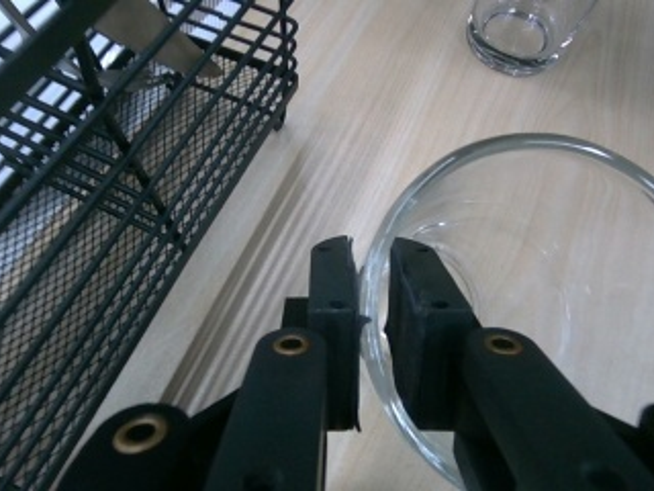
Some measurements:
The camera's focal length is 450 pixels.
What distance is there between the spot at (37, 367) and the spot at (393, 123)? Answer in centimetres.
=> 19.4 cm.
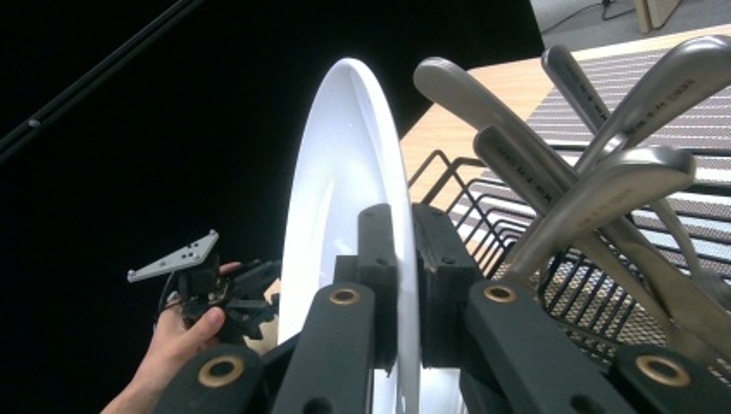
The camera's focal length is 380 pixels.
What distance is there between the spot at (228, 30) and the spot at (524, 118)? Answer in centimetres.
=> 101.7 cm.
